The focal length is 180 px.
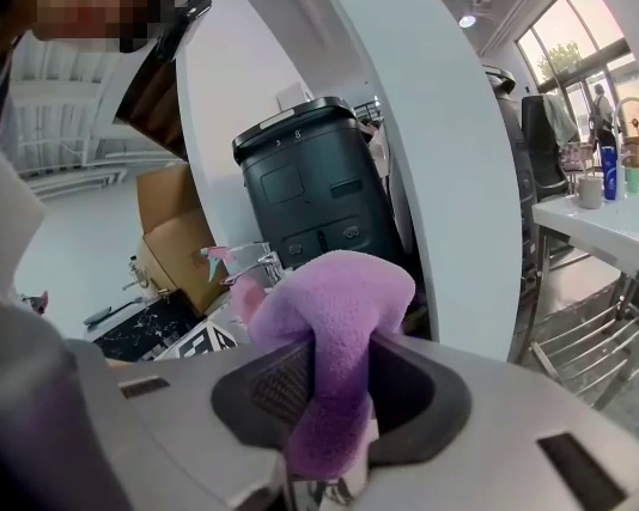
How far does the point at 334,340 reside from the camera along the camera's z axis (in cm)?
9.4

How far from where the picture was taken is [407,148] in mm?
258

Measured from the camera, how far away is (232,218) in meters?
0.823

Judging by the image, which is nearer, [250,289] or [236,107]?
[250,289]

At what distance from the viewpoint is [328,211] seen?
627 millimetres

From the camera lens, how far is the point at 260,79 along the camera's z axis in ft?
3.764

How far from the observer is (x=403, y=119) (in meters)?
0.239

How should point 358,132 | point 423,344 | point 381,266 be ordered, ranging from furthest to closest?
point 358,132, point 381,266, point 423,344

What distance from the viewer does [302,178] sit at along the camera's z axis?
60.8 centimetres

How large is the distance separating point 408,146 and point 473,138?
12.0 centimetres

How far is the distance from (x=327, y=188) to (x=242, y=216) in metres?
0.503

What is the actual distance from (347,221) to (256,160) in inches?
16.53

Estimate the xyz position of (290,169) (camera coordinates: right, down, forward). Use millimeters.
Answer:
(-110, -307, 605)

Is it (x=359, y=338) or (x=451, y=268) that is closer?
(x=359, y=338)

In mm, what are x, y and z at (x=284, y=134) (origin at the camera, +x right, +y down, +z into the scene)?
(-136, -429, 565)

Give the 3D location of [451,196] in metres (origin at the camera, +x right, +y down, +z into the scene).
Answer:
(0.233, -0.102, 0.258)

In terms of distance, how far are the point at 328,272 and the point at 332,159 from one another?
57.9cm

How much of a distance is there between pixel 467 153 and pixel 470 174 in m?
0.037

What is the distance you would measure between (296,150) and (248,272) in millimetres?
449

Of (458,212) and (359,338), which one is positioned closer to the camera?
(359,338)

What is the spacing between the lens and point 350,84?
387.4 centimetres

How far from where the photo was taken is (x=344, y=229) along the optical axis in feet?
2.094

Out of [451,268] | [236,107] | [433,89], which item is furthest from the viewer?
[236,107]
